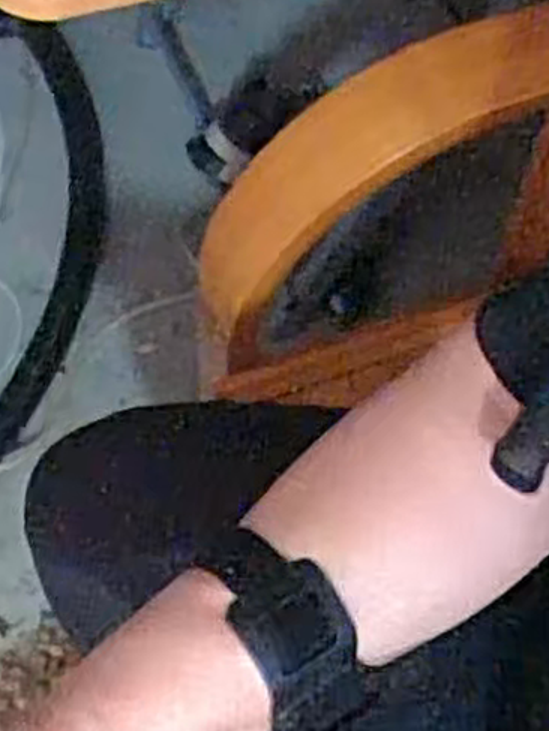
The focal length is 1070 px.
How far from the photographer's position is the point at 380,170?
1.983 feet

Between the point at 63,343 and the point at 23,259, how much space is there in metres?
0.18

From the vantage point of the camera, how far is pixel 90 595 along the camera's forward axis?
1.857ft

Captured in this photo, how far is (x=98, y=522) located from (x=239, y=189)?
8.71 inches

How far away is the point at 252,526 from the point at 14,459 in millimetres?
711

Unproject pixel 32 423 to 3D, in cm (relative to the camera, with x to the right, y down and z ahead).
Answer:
(-24.3, 5.7, 107.1)

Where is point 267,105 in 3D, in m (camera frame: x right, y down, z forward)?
(-0.007, -0.282, 1.139)

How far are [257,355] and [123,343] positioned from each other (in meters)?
0.44

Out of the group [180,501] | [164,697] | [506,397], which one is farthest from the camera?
[180,501]

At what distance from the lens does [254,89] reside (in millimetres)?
1139

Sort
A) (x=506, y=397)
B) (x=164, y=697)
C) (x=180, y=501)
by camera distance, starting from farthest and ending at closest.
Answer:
1. (x=180, y=501)
2. (x=506, y=397)
3. (x=164, y=697)

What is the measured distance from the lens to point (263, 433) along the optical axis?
1.950 feet

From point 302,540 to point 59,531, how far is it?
0.24 metres

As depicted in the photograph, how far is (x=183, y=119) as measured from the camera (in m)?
1.31

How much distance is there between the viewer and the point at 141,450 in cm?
60.2

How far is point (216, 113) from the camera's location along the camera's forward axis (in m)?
1.13

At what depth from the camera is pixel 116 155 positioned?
128.8 centimetres

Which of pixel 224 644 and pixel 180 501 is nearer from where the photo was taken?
pixel 224 644

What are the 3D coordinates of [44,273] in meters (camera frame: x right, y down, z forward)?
(-0.268, -0.107, 1.229)

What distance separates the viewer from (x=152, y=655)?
0.36 meters

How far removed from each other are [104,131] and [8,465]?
1.458ft

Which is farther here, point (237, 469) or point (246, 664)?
point (237, 469)

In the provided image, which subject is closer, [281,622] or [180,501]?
[281,622]
